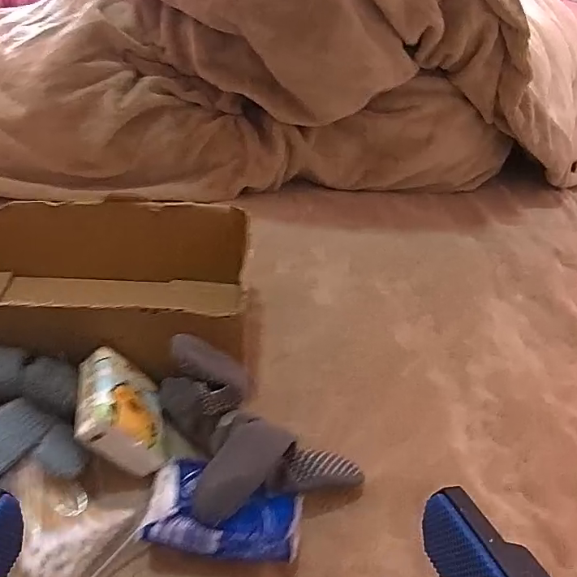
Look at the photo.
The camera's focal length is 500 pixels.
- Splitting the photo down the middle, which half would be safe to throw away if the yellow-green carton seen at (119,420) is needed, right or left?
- right
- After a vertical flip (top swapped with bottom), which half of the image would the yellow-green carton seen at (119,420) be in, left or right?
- left
